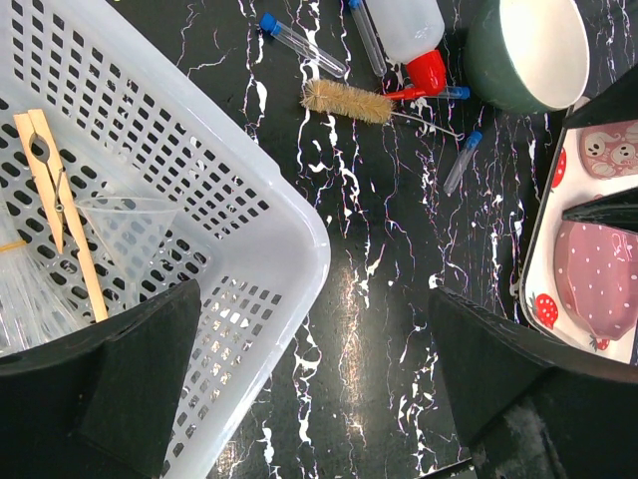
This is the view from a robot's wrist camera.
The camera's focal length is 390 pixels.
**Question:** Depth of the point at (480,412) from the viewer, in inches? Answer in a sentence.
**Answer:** Seen from the camera, the point at (480,412) lies at a depth of 4in.

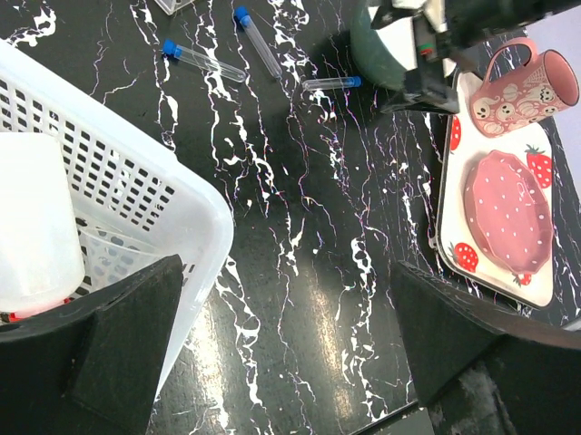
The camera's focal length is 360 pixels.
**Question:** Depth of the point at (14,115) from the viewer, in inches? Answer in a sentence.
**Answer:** Seen from the camera, the point at (14,115) lies at a depth of 9in.

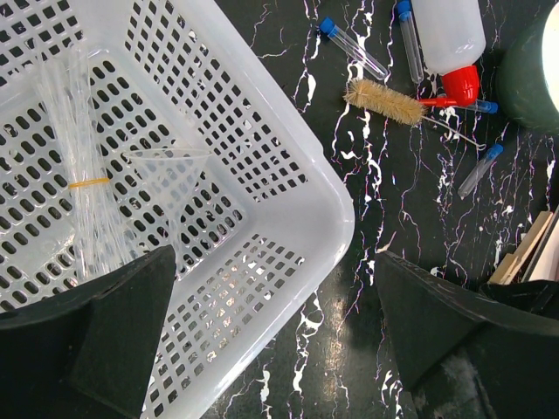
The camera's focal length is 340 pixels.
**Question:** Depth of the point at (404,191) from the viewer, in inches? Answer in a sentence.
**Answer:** Seen from the camera, the point at (404,191) lies at a depth of 15in.

